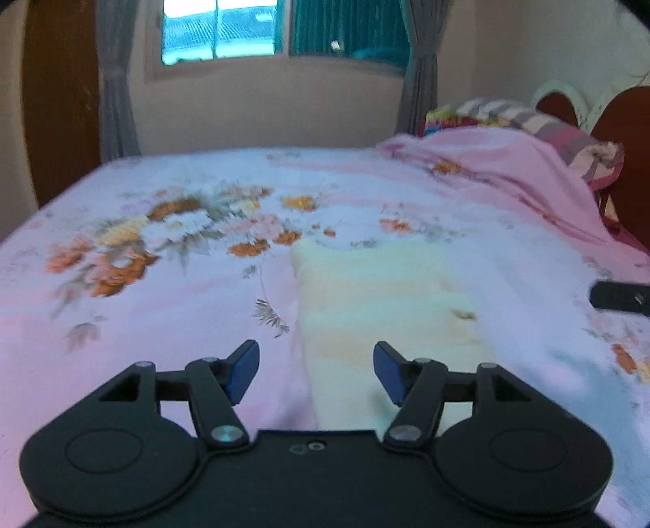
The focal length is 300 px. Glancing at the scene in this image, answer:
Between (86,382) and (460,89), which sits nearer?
(86,382)

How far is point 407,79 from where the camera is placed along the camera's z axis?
1500mm

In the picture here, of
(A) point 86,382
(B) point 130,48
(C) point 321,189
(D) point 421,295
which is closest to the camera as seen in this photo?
(A) point 86,382

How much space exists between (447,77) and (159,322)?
6.842 ft

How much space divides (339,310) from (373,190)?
0.44m

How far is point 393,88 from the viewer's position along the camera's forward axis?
1.58m

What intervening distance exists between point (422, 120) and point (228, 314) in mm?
1743

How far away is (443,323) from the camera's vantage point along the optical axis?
285 mm

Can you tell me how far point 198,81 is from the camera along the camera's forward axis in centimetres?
143.0

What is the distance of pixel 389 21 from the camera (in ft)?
4.63

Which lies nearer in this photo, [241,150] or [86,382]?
[86,382]

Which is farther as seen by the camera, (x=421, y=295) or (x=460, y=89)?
(x=460, y=89)

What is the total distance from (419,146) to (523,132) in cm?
36.3

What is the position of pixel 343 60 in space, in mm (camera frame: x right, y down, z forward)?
(158, -1289, 1479)

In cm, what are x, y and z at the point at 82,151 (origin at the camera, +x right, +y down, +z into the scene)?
(-159.8, -84.1, 145.8)

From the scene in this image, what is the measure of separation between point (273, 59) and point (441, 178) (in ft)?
4.39

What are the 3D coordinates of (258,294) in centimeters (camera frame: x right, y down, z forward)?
(-7.0, 2.2, 35.2)

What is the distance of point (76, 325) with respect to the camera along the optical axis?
0.920ft

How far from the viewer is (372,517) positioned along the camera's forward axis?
38 mm

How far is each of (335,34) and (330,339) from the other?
1.97 m

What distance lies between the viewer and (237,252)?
427 mm

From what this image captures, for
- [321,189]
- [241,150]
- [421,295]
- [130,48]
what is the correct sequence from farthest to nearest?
1. [130,48]
2. [241,150]
3. [321,189]
4. [421,295]

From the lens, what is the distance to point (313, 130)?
66.00 inches
